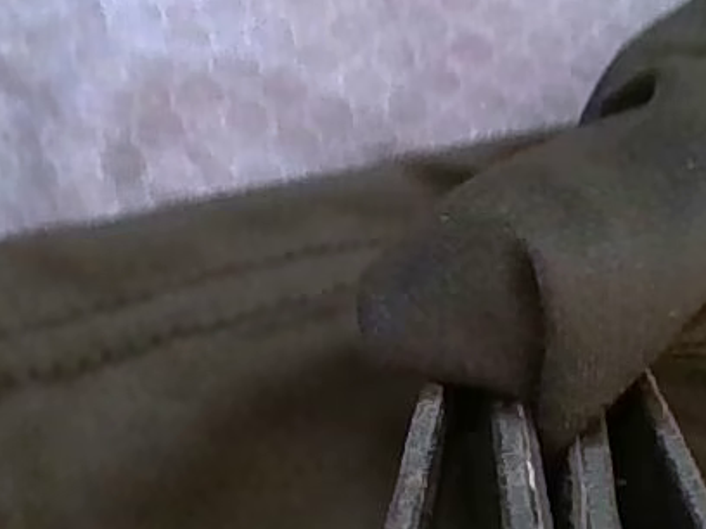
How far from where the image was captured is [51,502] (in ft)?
0.459

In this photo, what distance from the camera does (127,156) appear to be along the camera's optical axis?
163mm

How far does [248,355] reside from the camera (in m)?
0.146

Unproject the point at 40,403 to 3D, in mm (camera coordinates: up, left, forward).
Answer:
(-18, 39, 144)

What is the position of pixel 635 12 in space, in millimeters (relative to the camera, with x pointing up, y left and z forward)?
(41, -47, 187)

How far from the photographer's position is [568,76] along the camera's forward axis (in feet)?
0.595

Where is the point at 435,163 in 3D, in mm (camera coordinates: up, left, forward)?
(14, -12, 166)

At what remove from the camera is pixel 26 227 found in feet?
0.517

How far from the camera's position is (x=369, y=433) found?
146 mm

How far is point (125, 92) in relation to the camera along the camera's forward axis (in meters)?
0.166

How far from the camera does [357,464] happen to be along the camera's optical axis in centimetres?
14.5

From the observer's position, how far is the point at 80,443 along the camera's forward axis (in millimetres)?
142
